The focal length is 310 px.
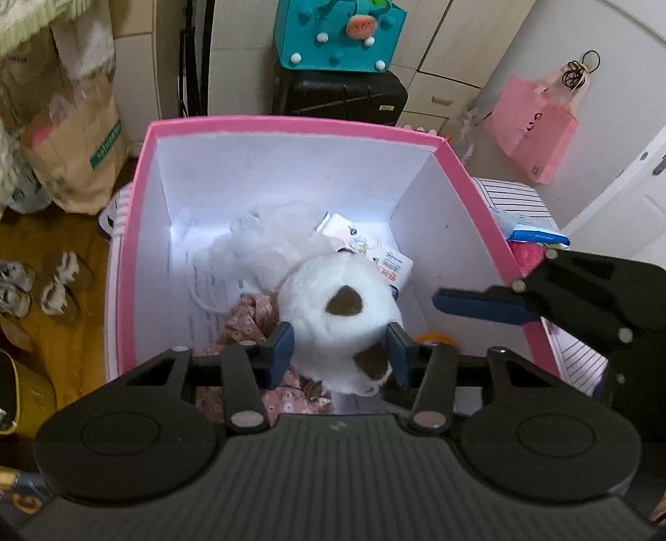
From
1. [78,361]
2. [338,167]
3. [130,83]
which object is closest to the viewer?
[338,167]

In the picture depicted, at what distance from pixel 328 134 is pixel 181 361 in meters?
0.159

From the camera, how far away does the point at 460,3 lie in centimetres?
68.5

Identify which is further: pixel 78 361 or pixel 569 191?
pixel 569 191

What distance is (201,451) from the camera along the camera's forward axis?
0.148 feet

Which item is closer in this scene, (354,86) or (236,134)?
(236,134)

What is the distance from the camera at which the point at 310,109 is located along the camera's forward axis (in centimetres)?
72.3

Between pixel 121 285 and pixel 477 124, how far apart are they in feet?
4.263

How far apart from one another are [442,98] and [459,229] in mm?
1107

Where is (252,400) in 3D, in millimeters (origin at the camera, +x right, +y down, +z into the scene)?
(-20, 35, 67)

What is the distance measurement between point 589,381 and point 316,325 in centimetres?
38.6

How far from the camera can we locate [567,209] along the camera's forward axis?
0.781 meters

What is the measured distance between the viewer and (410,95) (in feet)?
3.367

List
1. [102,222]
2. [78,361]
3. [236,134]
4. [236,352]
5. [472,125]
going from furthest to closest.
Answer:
[472,125], [78,361], [102,222], [236,134], [236,352]

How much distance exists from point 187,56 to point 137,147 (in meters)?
0.396

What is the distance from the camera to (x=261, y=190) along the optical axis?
0.218 metres

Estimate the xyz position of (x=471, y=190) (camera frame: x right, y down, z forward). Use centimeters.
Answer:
(9.3, -4.5, 19.5)

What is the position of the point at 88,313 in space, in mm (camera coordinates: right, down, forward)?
(-765, 176, 720)

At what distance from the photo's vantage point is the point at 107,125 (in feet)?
2.147

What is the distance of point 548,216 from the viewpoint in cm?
43.0

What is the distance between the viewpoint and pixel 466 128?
1106 millimetres

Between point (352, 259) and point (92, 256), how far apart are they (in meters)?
1.041

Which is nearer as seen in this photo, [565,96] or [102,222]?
[102,222]
